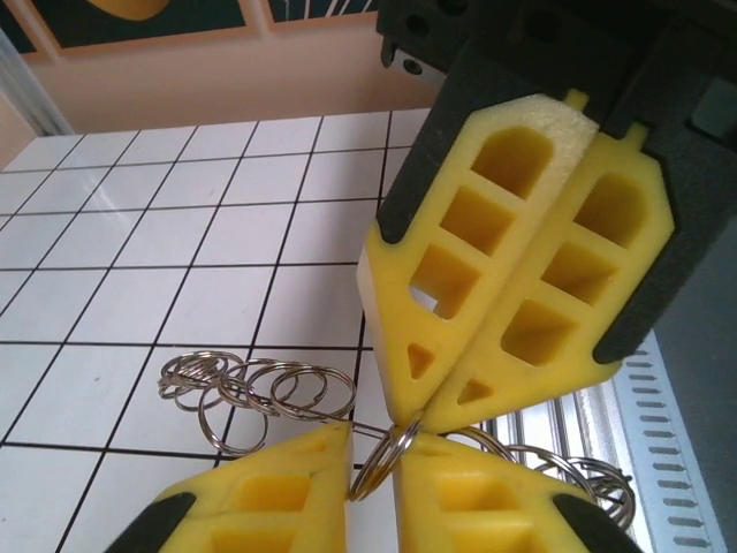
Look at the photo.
Input: Range to the spot at pixel (x=466, y=399)? [inches]
Output: 3.4
Input: Depth difference? the spot at pixel (x=47, y=495) vs. the spot at pixel (x=412, y=387). [inches]
Output: 10.4
Input: Which one is closer to the lens, the ribbed metal rail at (x=645, y=448) or the spot at pixel (x=258, y=415), in this image?
Output: ribbed metal rail at (x=645, y=448)
Input: Range to the spot at pixel (x=293, y=134)? [inches]
Output: 25.3
Input: how far the ribbed metal rail at (x=645, y=448) from the spot at pixel (x=258, y=415)
[inches]
Output: 11.2
Input: I want to know how far the spot at pixel (x=60, y=270) is from the camera. [inches]
Output: 20.6
Input: Distance of the spot at pixel (x=722, y=196) from the lens? [inches]
Output: 3.0
